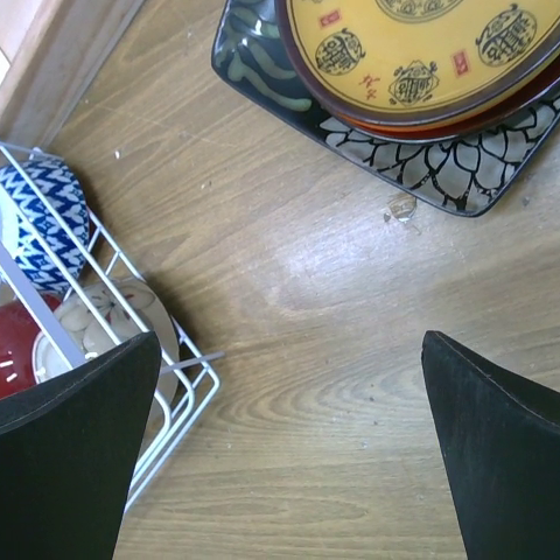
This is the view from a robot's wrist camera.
Q1. How big is the gap between the gripper tips and the yellow patterned plate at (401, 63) in cm? Round it. Format: JSON
A1. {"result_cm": 14}

Q2. Along the approach vector, what's the offset from the TCP to the rack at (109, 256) in cm? Round it. Format: JSON
A2. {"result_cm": 18}

Q3. Does the rack appear on the left or right relative to the tool tip? Format: JSON
A3. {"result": "left"}

